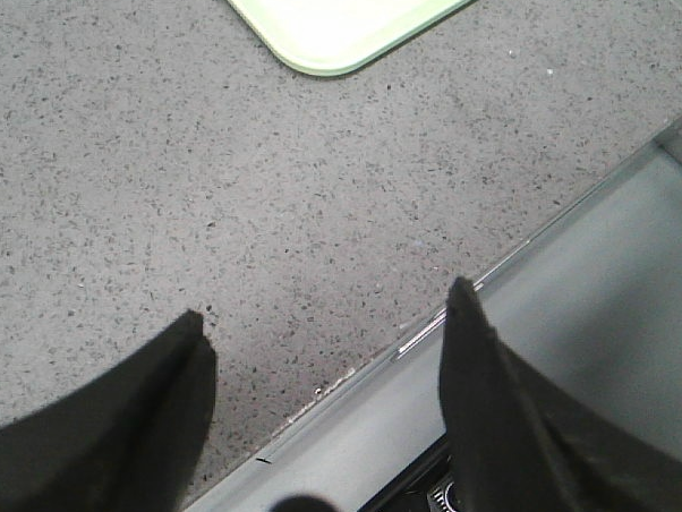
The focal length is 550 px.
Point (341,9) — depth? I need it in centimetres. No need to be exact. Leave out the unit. 32
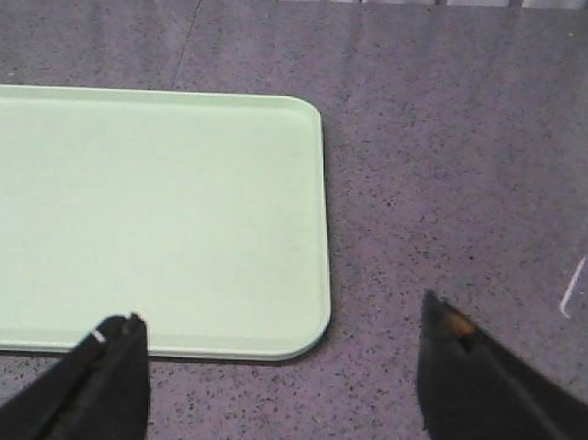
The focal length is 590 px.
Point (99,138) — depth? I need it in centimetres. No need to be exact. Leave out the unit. 47
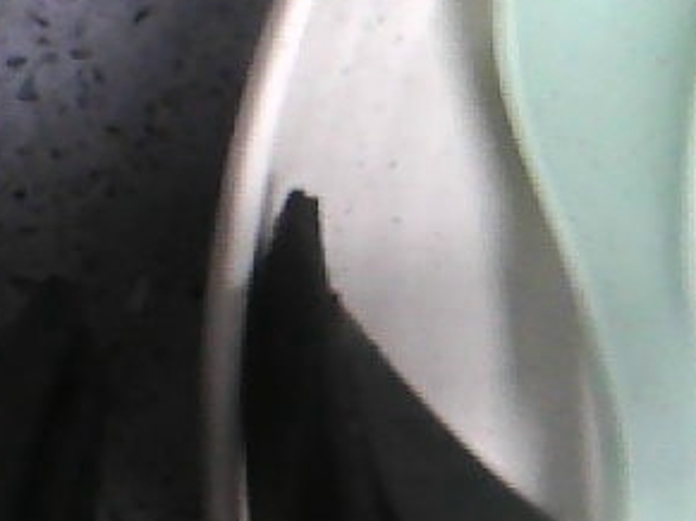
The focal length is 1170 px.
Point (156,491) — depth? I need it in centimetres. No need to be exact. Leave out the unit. 14
